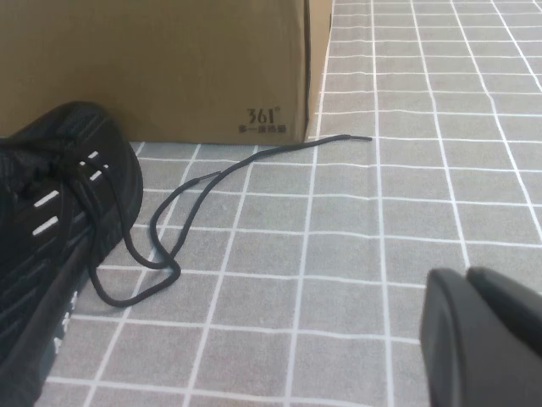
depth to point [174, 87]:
15.2 inches
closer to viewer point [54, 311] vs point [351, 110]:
Point [54, 311]
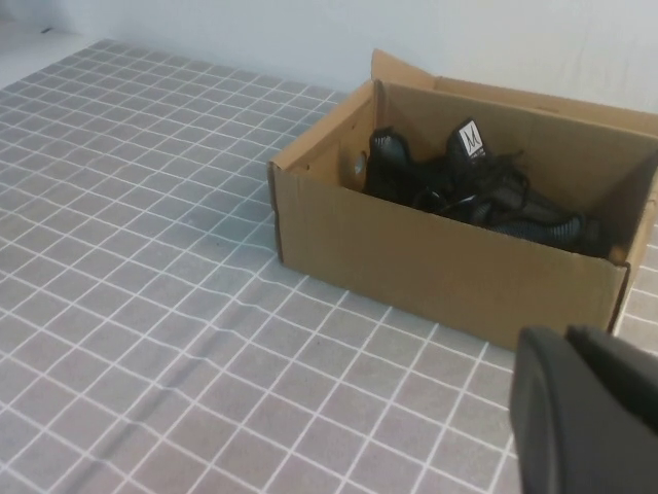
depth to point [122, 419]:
20.2 inches
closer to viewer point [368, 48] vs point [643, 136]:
Point [643, 136]
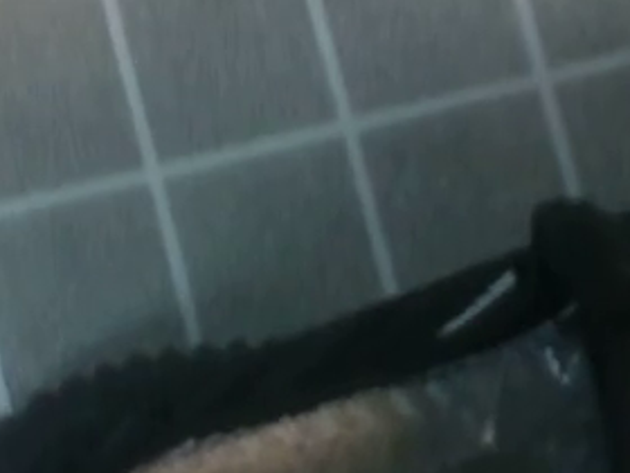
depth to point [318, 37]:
10.5 inches
